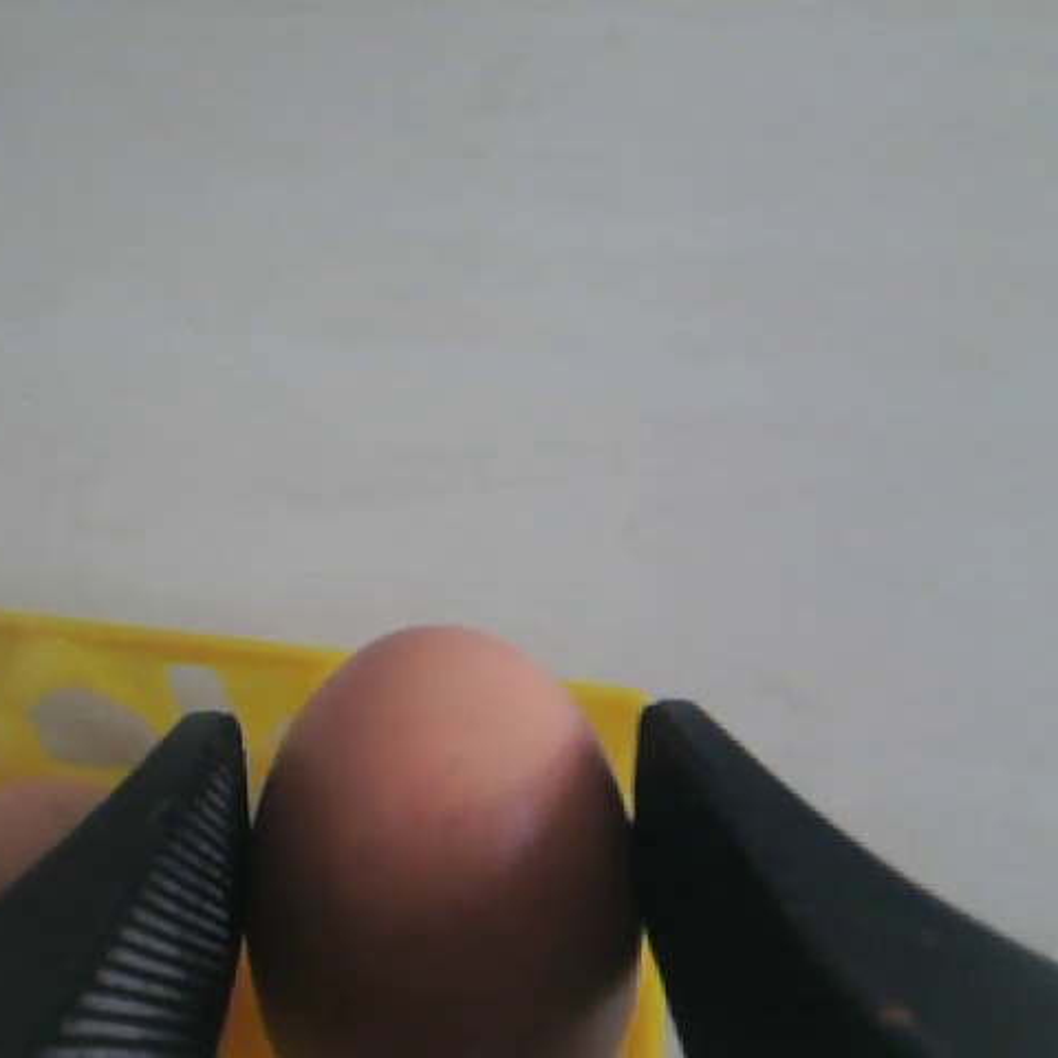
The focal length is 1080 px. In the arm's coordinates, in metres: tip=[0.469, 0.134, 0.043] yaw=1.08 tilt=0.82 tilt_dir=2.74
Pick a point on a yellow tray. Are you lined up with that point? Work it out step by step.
Yellow tray: at (58, 699)
Going straight down, the gripper lands at: (438, 790)
Error right in the picture ≈ -0.062 m
Error up in the picture ≈ 0.022 m
Picture right, in the arm's axes = (cos(yaw), sin(yaw)) = (cos(1.08), sin(1.08)) = (0.471, 0.882)
Picture up, in the arm's axes = (-sin(yaw), cos(yaw)) = (-0.882, 0.471)
Move = error right * picture right + error up * picture up = -0.062 * (0.471, 0.882) + 0.022 * (-0.882, 0.471) = (-0.049, -0.044) m
Goal = tip + move = (0.469, 0.134) + (-0.049, -0.044) = (0.420, 0.090) m
Length of the move = sqrt((-0.049)^2 + (-0.044)^2) = 0.066 m
Lined up (within 0.02 m)? 0.066 >= 0.02, so no
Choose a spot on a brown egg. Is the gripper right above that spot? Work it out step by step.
Brown egg: at (439, 913)
Going straight down, the gripper lands at: (438, 790)
Error right in the picture ≈ 0.001 m
Error up in the picture ≈ -0.014 m
Picture right, in the arm's axes = (cos(yaw), sin(yaw)) = (cos(1.08), sin(1.08)) = (0.471, 0.882)
Picture up, in the arm's axes = (-sin(yaw), cos(yaw)) = (-0.882, 0.471)
Move = error right * picture right + error up * picture up = 0.001 * (0.471, 0.882) + (-0.014) * (-0.882, 0.471) = (0.013, -0.006) m
Goal = tip + move = (0.469, 0.134) + (0.013, -0.006) = (0.482, 0.128) m
Length of the move = sqrt(0.013^2 + (-0.006)^2) = 0.014 m
Lined up (within 0.02 m)? 0.014 < 0.02, so yes
